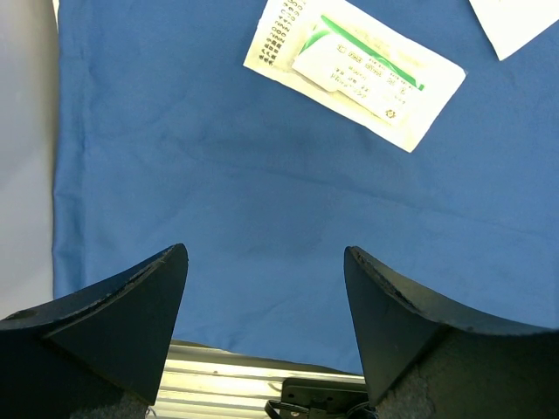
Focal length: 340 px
Point (242, 328) appears at a camera distance of 319mm.
Measured from the camera, point (307, 360) is 332mm away.
The camera is separated from point (481, 264) by 279mm.
Of point (68, 288) and point (262, 44), nearest the camera position is point (262, 44).
In camera coordinates, point (93, 262) has a depth of 281mm.
